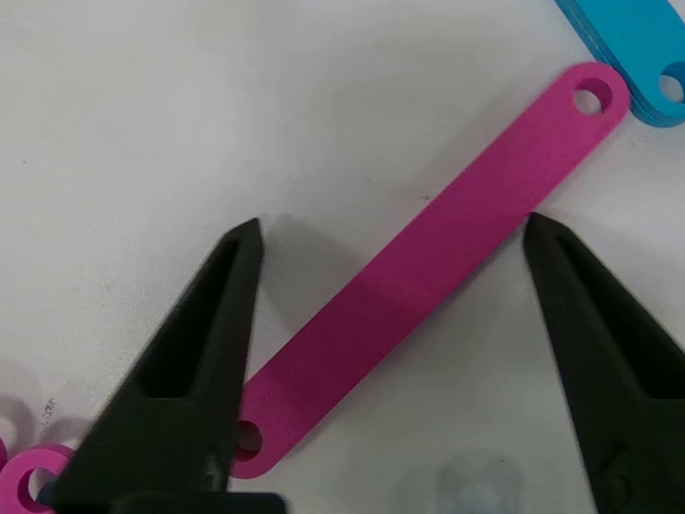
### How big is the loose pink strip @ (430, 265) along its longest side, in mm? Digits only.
113

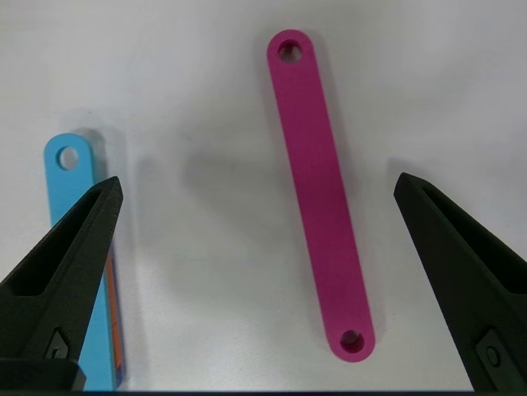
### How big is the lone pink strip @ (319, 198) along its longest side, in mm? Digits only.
126

